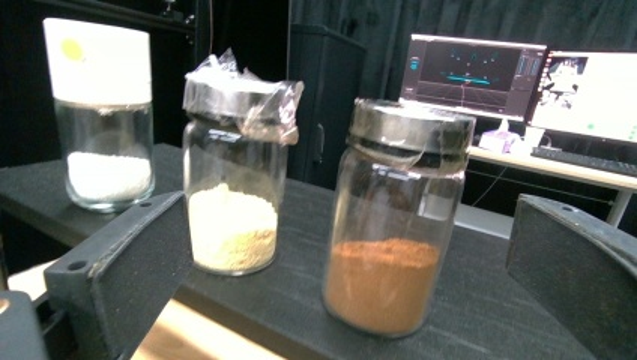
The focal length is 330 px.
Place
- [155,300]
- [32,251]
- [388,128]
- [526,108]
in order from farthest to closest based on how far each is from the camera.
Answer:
[526,108], [32,251], [388,128], [155,300]

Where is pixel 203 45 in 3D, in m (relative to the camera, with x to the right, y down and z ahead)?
(-0.483, -0.567, 1.373)

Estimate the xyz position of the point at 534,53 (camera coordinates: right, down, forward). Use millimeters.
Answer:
(985, -578, 1475)

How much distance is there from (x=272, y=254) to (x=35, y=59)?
1169 mm

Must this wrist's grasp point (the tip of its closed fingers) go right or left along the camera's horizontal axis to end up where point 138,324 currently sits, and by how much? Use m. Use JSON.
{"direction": "left", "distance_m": 0.046}

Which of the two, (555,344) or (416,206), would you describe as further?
(555,344)

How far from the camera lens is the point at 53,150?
106.6 centimetres

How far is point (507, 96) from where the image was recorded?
5.075 ft

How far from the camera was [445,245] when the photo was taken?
0.15 m

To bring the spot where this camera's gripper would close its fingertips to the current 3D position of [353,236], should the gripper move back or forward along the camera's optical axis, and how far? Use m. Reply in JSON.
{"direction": "forward", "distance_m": 0.035}

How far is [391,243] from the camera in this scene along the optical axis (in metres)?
0.14

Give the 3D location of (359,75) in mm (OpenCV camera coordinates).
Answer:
(256, -637, 1995)

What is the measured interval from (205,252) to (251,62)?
52.88 inches

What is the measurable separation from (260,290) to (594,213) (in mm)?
1864

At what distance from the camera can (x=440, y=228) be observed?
0.467 ft

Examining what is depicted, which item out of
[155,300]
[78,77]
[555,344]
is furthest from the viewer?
[78,77]

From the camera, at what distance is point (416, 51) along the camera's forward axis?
1.65 meters

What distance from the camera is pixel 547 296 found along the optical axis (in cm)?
7.6

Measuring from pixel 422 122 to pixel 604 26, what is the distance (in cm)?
201.8

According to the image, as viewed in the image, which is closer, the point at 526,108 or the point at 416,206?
the point at 416,206

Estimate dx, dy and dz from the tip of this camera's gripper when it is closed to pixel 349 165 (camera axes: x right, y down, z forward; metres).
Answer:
(0.005, -0.013, 0.034)

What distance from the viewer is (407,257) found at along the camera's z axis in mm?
143

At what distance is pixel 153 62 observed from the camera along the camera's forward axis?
4.171 ft

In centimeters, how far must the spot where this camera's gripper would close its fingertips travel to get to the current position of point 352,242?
4.3

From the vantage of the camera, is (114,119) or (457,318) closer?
(457,318)

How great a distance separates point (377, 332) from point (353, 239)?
0.05 metres

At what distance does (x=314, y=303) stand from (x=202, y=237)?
0.238 ft
